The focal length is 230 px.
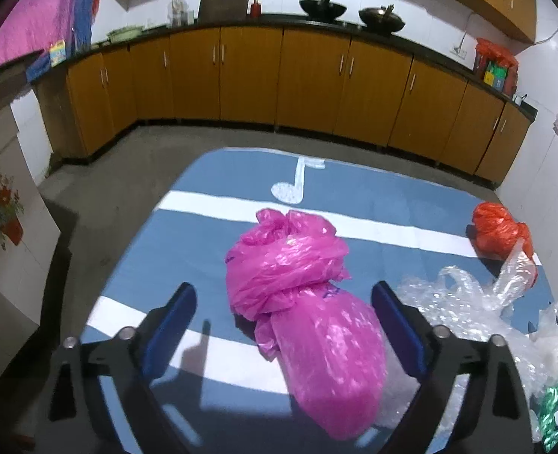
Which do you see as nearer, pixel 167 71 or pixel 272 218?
pixel 272 218

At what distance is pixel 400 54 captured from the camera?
0.889 m

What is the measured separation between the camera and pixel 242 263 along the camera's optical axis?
0.119 metres

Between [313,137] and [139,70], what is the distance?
1.392m

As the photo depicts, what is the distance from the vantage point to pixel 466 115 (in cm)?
99.9

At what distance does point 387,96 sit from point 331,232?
4.537 feet

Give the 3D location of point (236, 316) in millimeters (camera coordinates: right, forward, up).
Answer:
(-29, 146, -61)

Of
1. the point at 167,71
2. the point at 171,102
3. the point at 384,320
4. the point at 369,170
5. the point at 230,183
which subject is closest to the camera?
the point at 384,320

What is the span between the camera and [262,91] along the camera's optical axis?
123.8cm

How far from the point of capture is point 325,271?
111 millimetres

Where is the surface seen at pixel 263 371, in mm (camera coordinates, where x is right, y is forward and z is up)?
(-10, 122, -88)

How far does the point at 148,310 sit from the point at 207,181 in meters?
0.155

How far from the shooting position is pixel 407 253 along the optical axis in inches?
7.57

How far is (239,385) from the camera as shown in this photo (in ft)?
0.374

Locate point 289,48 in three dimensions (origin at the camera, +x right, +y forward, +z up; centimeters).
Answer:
(4.9, 101.5, 100.4)

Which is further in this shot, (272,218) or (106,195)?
(106,195)

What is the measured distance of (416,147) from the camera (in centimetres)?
128.5

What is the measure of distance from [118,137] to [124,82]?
0.436 m

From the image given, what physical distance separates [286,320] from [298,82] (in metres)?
1.388

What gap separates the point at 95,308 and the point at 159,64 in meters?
1.677

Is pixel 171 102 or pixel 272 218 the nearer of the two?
pixel 272 218

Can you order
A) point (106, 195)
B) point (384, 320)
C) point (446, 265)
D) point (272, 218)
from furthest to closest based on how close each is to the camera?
point (106, 195) > point (446, 265) > point (272, 218) > point (384, 320)

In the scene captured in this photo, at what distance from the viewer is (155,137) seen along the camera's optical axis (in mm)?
1403
